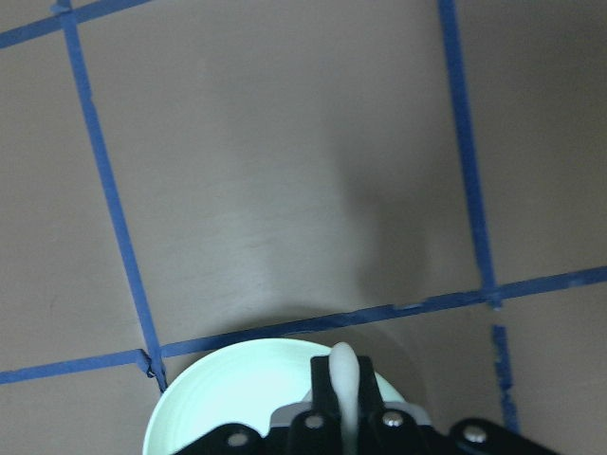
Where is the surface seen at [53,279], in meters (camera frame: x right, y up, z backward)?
(-0.185, -0.037, -0.322)

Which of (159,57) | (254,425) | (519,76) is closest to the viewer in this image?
(519,76)

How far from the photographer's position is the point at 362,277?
0.968ft

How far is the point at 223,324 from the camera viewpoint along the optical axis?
12.29 inches

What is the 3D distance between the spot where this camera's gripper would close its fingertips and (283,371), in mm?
152

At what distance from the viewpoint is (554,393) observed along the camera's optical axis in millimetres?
292

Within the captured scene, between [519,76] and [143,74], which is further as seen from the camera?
[143,74]

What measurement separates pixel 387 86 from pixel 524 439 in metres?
0.221

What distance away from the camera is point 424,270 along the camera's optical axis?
0.949 feet

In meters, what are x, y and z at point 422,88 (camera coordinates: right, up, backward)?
(0.072, 0.087, -0.273)

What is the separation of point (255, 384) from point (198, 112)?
19.0cm

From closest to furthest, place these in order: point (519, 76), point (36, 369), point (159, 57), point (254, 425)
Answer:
point (519, 76) < point (159, 57) < point (254, 425) < point (36, 369)

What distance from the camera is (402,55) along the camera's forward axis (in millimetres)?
271

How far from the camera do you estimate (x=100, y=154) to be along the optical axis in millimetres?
304

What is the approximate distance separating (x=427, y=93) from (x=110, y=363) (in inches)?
11.54

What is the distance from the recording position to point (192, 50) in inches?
11.26

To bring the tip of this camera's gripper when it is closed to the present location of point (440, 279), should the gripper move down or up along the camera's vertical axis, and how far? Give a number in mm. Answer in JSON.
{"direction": "up", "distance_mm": 25}

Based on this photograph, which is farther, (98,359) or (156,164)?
(98,359)

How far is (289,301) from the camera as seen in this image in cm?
30.4

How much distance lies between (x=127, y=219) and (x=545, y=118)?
0.281 metres

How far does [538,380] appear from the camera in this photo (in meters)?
0.292

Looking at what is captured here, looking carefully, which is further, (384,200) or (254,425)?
(254,425)

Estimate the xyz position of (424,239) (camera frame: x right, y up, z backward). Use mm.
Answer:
(77, -7, -287)

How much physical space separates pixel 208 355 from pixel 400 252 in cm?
14.3

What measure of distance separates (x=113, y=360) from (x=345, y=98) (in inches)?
9.93

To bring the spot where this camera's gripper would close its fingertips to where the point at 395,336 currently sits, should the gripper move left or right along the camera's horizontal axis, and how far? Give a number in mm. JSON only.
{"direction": "right", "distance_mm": 48}

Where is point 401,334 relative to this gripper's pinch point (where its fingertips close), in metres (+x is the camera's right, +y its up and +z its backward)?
(0.052, -0.013, -0.137)
